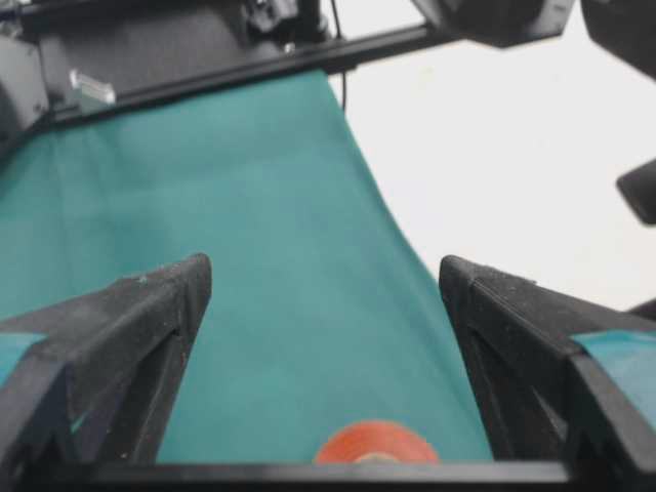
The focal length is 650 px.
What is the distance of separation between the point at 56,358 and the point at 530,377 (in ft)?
0.262

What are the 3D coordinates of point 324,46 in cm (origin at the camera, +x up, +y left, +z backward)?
(18.5, -0.3, -60.5)

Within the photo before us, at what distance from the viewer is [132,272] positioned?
46.0 cm

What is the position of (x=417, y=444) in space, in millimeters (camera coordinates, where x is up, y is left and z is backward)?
(-110, -54, -365)

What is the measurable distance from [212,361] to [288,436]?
0.070 m

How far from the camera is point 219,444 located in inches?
15.15

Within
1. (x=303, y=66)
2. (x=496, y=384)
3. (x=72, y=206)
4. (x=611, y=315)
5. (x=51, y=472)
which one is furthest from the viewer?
(x=303, y=66)

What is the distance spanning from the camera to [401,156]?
0.566 m

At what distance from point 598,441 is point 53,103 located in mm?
547

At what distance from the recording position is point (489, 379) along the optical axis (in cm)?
13.8

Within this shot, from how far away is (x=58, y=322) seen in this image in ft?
0.356

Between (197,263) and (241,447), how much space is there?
0.848 ft

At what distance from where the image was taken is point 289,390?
0.406 m

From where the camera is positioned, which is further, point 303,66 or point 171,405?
point 303,66

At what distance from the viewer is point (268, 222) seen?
49.0 centimetres

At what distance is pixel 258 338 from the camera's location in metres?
0.429

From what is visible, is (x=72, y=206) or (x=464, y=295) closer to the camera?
(x=464, y=295)

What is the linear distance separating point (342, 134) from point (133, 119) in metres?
0.176

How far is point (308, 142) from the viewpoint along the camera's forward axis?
0.542 m

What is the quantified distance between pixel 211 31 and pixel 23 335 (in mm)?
582

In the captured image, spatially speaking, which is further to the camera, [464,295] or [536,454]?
[464,295]

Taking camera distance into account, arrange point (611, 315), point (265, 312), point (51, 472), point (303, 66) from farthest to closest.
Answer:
point (303, 66) → point (265, 312) → point (611, 315) → point (51, 472)

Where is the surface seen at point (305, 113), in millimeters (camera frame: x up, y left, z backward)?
(114, 13, -558)
